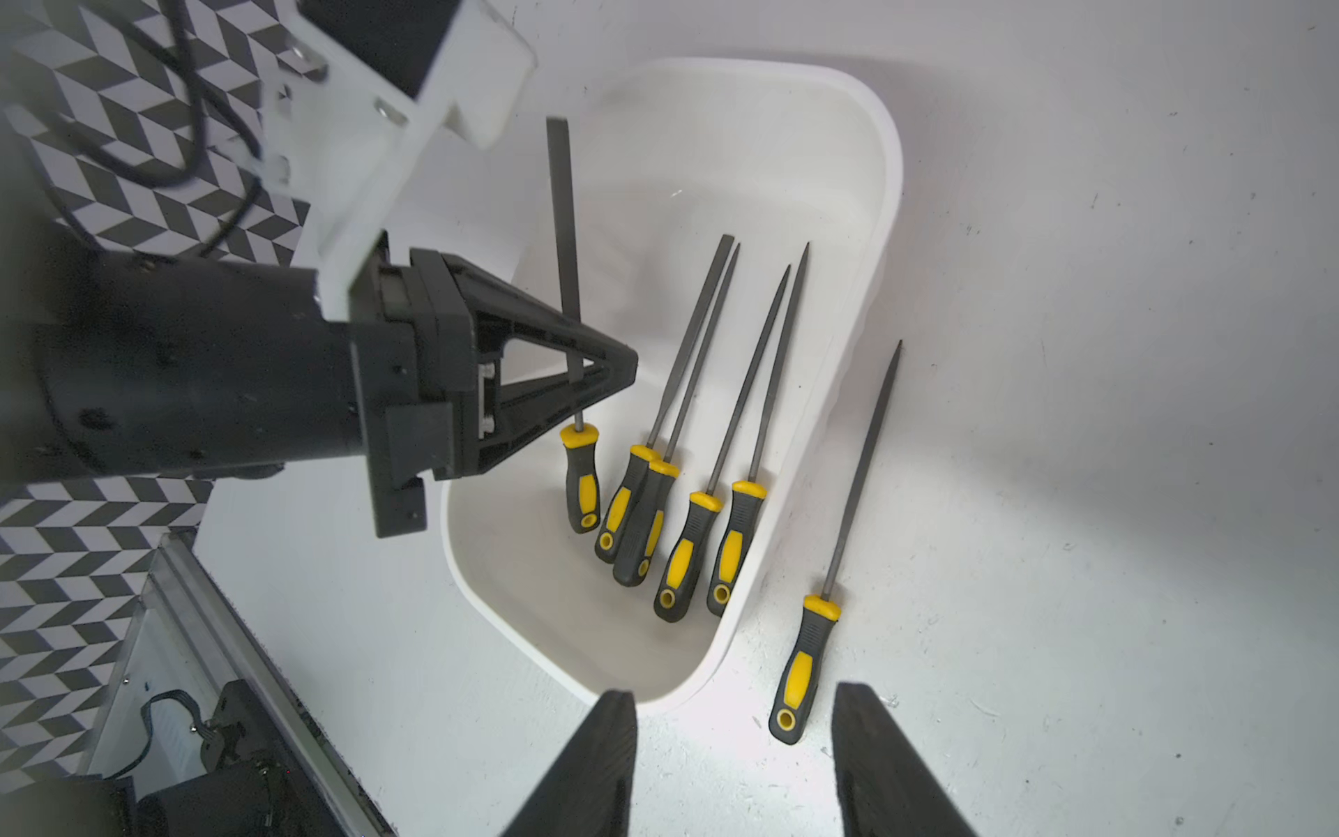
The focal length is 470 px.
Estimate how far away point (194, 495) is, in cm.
47.4
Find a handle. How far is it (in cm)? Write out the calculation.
Location: (797, 687)
Endpoints: (781, 740), (824, 600)
Size in the image = √((824 − 781)² + (740 − 600)²) = 146 px
Actual size ≈ 6.1 cm
Depth = focal length × actual size / size in the image = 470 × 6.1 / 146 = 19.6 cm
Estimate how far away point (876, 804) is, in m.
0.07
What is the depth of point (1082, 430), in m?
0.18
